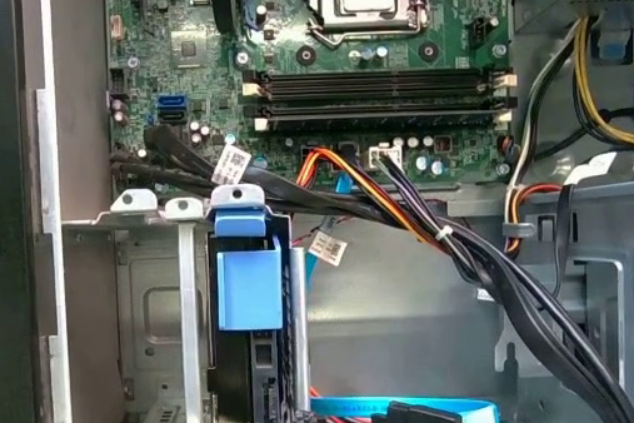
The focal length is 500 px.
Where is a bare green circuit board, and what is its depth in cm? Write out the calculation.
Pixel: (168, 48)
Edge pixels: (110, 65), (508, 65)
Span in the image = 508 − 110 = 398 px
Physical span ≈ 24.3 cm
Distance = focal length × physical span ÷ span in the image = 500 × 24.3 ÷ 398 = 30.5 cm
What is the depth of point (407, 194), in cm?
25.5
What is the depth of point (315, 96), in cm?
29.2
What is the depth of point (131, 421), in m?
0.30
